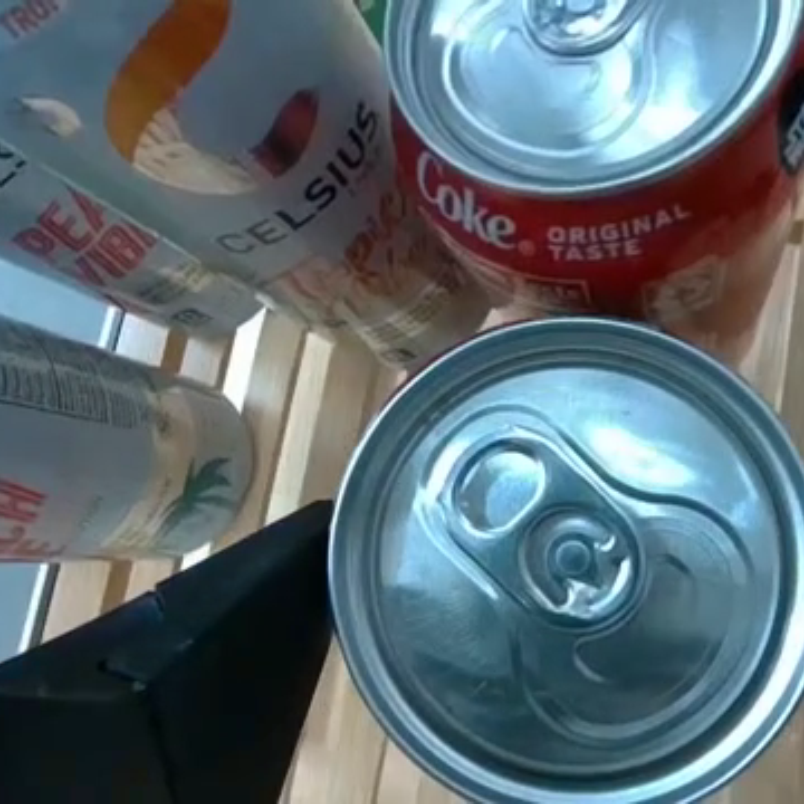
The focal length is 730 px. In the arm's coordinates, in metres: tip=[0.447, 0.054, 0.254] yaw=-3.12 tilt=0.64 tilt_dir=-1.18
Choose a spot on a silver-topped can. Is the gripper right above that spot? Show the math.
Silver-topped can: at (577, 557)
Going straight down, the gripper lands at: (576, 533)
Gap right in the picture ≈ 0.006 m
Gap up in the picture ≈ -0.005 m
Picture right, in the arm's axes = (cos(yaw), sin(yaw)) = (cos(-3.12), sin(-3.12)) = (-1.000, -0.022)
Picture up, in the arm's axes = (-sin(yaw), cos(yaw)) = (0.022, -1.000)
Move = gap right · picture right + gap up · picture up = 0.006 · (-1.000, -0.022) + (-0.005) · (0.022, -1.000) = (-0.006, 0.005) m
Target = tip + move = (0.447, 0.054) + (-0.006, 0.005) = (0.441, 0.059) m
Length of the move = √((-0.006)² + 0.005²) = 0.008 m
Lined up (within 0.02 m)? 0.008 < 0.02, so yes
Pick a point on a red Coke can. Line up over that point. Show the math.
Red Coke can: at (621, 137)
Going straight down, the gripper lands at: (576, 533)
Gap right in the picture ≈ 0.014 m
Gap up in the picture ≈ 0.043 m
Picture right, in the arm's axes = (cos(yaw), sin(yaw)) = (cos(-3.12), sin(-3.12)) = (-1.000, -0.022)
Picture up, in the arm's axes = (-sin(yaw), cos(yaw)) = (0.022, -1.000)
Move = gap right · picture right + gap up · picture up = 0.014 · (-1.000, -0.022) + 0.043 · (0.022, -1.000) = (-0.013, -0.043) m
Target = tip + move = (0.447, 0.054) + (-0.013, -0.043) = (0.434, 0.011) m
Length of the move = √((-0.013)² + (-0.043)²) = 0.045 m
Lined up already (within 0.02 m)? 0.045 ≥ 0.02, so no
